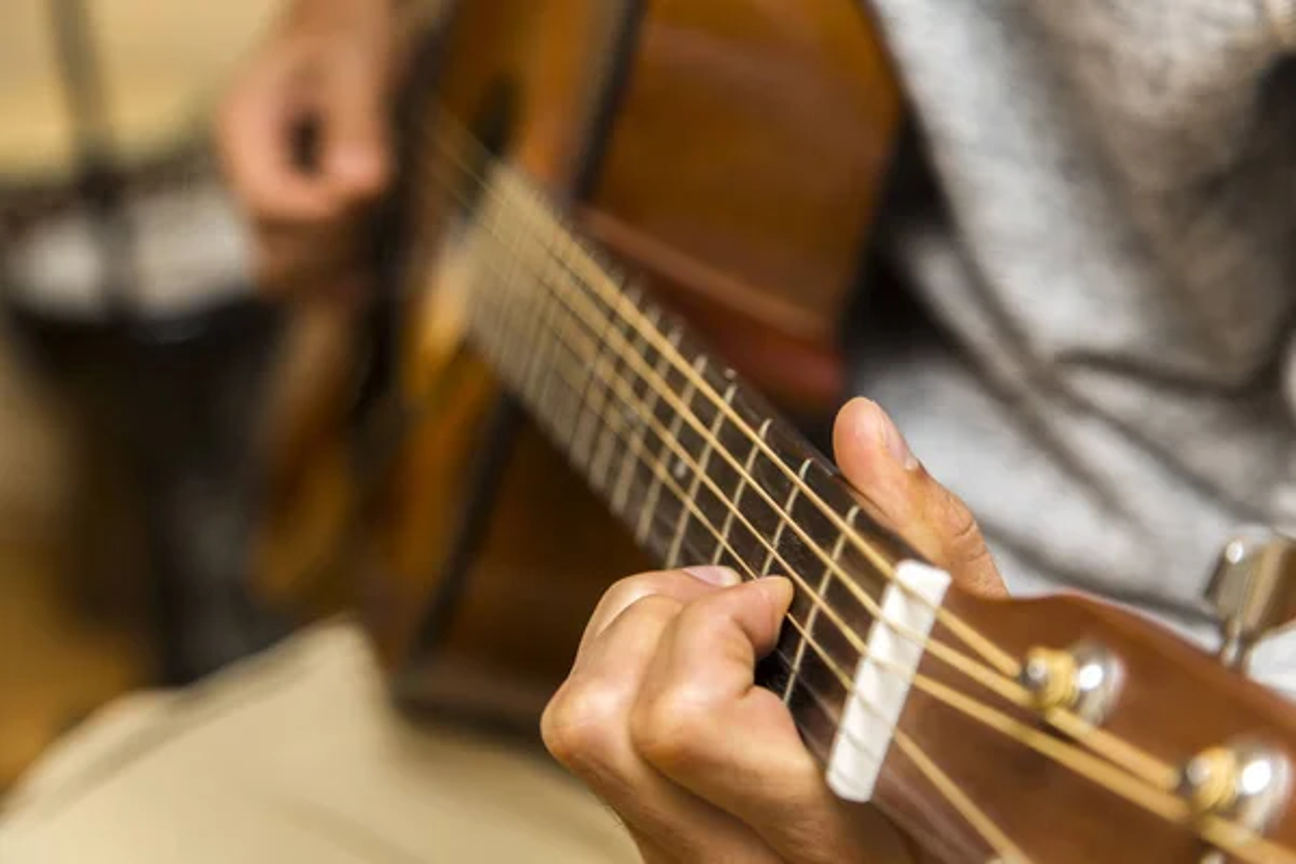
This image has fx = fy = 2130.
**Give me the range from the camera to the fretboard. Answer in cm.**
54.4

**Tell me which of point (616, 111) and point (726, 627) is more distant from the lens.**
point (616, 111)

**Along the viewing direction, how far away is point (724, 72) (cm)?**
66.2

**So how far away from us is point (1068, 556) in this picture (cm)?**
59.6

